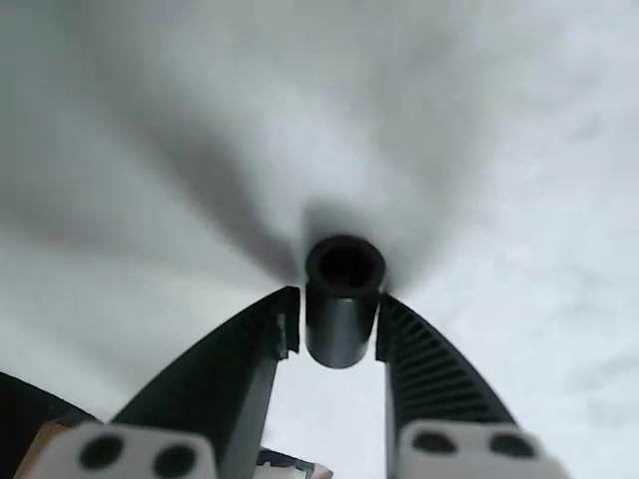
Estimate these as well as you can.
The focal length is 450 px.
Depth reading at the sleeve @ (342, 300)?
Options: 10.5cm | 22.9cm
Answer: 10.5cm
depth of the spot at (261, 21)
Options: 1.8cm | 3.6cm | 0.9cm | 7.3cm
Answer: 7.3cm
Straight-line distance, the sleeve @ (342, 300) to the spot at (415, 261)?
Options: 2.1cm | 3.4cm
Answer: 2.1cm
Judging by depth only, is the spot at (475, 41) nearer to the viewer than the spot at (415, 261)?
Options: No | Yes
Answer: Yes
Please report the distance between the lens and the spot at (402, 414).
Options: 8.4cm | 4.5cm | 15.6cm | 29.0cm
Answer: 8.4cm
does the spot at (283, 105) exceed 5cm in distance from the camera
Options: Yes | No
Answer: Yes
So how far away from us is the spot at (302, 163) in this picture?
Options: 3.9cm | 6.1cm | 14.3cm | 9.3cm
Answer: 9.3cm
